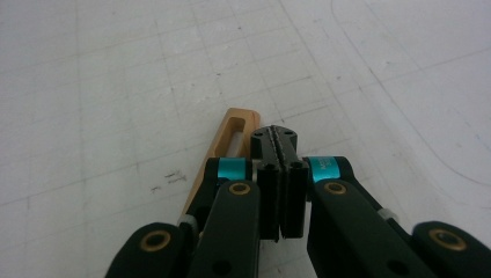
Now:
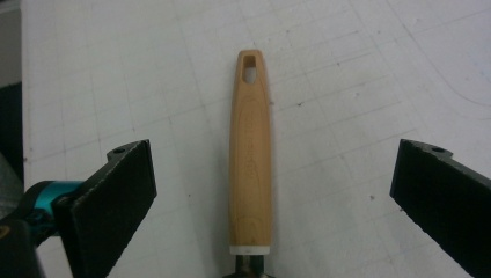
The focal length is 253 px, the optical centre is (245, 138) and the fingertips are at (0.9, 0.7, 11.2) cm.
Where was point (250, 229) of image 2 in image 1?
out of view
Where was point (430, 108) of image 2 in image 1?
[411, 188]
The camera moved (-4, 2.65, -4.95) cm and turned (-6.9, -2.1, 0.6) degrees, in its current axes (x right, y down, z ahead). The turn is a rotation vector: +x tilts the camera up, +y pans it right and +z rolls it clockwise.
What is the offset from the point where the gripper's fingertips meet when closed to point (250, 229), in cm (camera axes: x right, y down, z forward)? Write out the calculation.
Match in image 1: out of view, so can't triangulate
Estimated depth ~ 12.1 cm
Right of the camera = (x - centre x) * depth / focal length = (250 - 245) * 12.1 / 253 = 0.2 cm
Down from the camera = (y - centre y) * depth / focal length = (229 - 138) * 12.1 / 253 = 4.4 cm
From the fingertips = (right, down, depth) - fingertips = (0.2, 4.4, 12.1) - (0.9, 0.7, 11.2) = (-0.7, 3.7, 0.9) cm
Would the fingertips close on that exact spot? no
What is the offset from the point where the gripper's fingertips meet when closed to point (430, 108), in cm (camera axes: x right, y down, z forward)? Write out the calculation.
Match in image 1: (411, 188)
Lens distortion: small
Without the rotation = (411, 188) rotated by (6.9, 2.1, -0.6) degrees = (422, 156)
Disparity in y = 156 - 108 = 48 px
Pixels from centre = 156 - 138 = 18 px
Depth = (focal length * move down - pixels from centre * move ahead) / disparity = (253 * 2.65 - 18 * (-4.95)) / 48 = (670.45 - (-89.1)) / 48 = 759.55 / 48 = 15.8 cm
Right of the camera = (x - centre x) * depth / focal length = (430 - 245) * 15.8 / 253 = 11.6 cm
Down from the camera = (y - centre y) * depth / focal length = (108 - 138) * 15.8 / 253 = -1.9 cm
From the fingertips = (right, down, depth) - fingertips = (11.6, -1.9, 15.8) - (0.9, 0.7, 11.2) = (10.7, -2.6, 4.6) cm
Would the fingertips close on that exact spot? no
